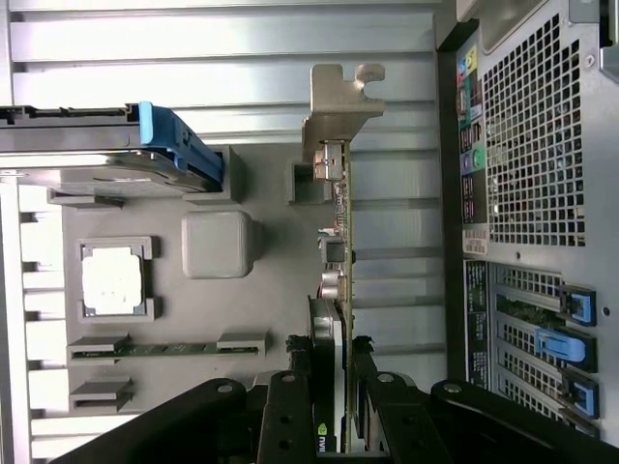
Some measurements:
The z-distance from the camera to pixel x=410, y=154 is 306 millimeters.
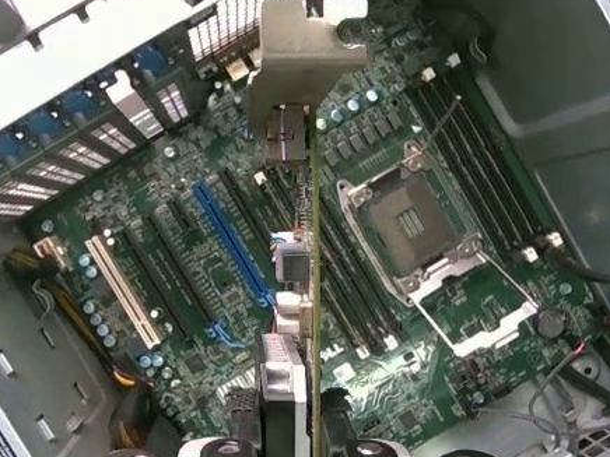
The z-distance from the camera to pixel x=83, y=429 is 294 millimeters.
